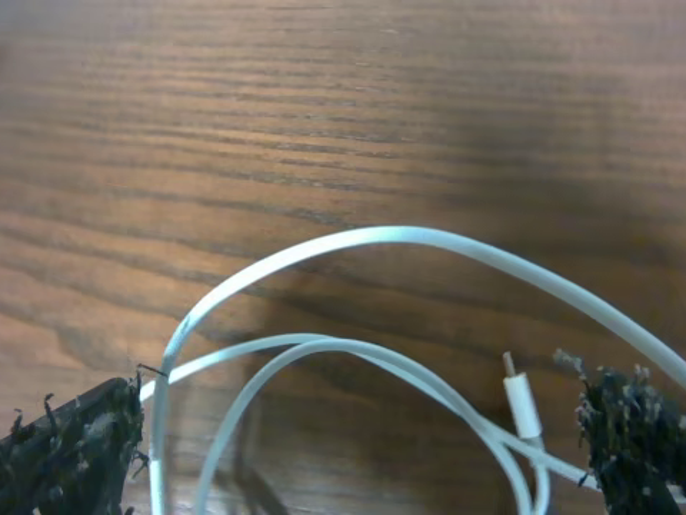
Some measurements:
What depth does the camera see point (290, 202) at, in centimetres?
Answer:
16.4
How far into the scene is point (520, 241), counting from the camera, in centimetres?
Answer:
15.1
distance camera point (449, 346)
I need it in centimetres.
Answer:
14.3
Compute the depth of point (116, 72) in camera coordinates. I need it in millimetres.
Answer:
190
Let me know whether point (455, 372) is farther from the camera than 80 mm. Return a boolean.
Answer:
true
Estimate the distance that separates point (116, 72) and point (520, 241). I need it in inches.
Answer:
6.8
